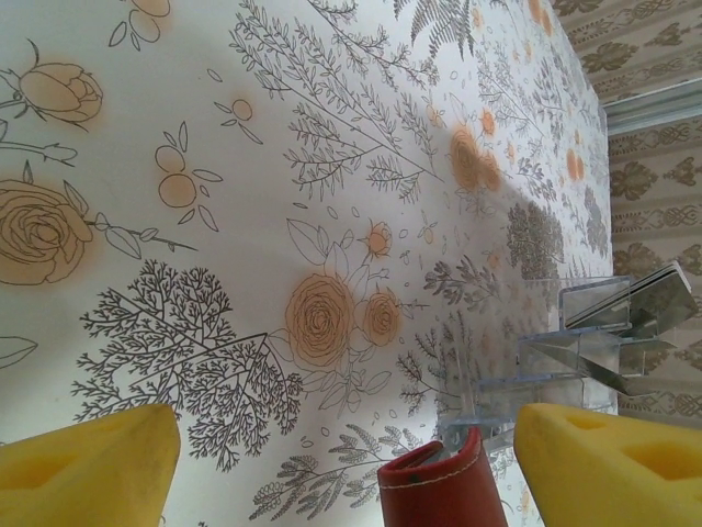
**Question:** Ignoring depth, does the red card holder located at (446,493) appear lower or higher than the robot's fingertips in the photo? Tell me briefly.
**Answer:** The red card holder located at (446,493) is lower in the photo.

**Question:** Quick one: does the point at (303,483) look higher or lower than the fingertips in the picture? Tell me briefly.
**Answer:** In the picture, the point at (303,483) appears lower than the fingertips.

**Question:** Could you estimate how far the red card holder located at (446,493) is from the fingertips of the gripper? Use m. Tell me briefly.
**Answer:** About 0.032 m.

